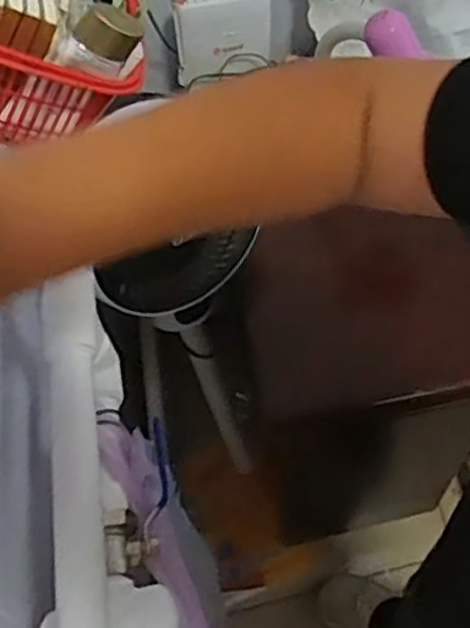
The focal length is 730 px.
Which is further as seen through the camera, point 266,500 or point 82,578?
point 266,500

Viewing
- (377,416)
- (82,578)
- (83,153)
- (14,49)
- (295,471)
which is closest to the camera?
(83,153)

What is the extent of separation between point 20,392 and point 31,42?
0.319 m

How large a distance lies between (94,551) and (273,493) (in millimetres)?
873

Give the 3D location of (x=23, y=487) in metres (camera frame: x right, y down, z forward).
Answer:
(-0.170, 0.139, 0.655)

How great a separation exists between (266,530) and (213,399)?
0.284 m

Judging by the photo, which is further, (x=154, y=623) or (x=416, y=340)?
(x=416, y=340)

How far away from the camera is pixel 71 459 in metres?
0.592

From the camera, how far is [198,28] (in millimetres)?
997

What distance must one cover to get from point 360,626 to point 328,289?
79.8 cm

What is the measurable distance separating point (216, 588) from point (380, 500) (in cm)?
34.1

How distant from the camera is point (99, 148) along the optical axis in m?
0.291

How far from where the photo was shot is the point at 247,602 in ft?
4.729

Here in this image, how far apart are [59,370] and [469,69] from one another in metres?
0.399

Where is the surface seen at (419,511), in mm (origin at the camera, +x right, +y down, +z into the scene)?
(357, 375, 1434)

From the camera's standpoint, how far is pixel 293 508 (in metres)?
1.426

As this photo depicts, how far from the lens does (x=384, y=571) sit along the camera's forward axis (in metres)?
1.447

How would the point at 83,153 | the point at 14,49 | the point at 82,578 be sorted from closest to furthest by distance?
the point at 83,153 → the point at 14,49 → the point at 82,578

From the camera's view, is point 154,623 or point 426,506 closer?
point 154,623

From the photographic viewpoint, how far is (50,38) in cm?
46.1

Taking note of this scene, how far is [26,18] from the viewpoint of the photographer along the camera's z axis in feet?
1.471

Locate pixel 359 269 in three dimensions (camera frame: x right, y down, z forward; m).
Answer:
(0.154, -0.055, 0.897)

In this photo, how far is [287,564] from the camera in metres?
1.450
